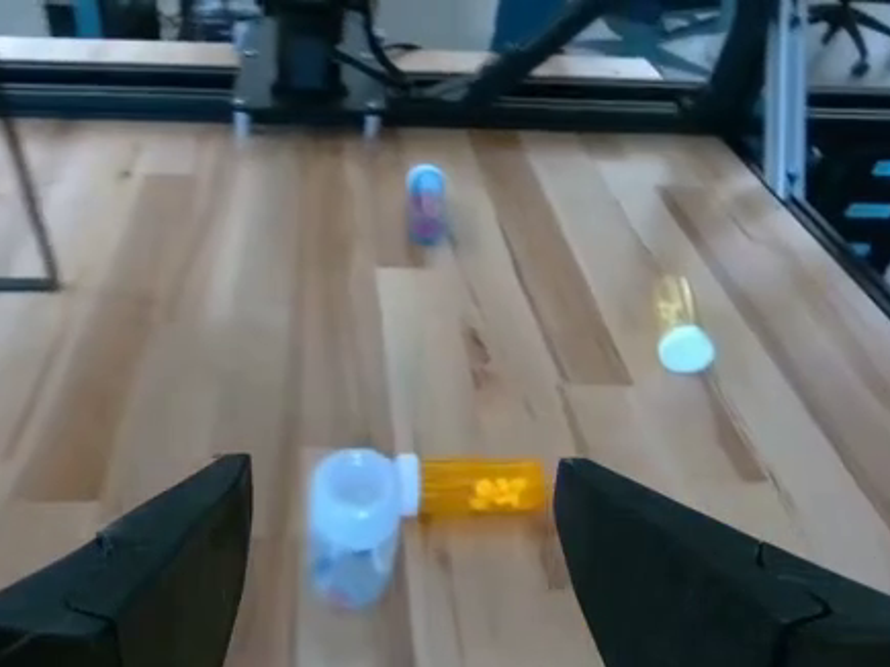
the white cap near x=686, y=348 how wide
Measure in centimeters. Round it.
3 centimeters.
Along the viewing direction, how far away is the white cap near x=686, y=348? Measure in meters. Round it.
0.36 meters.
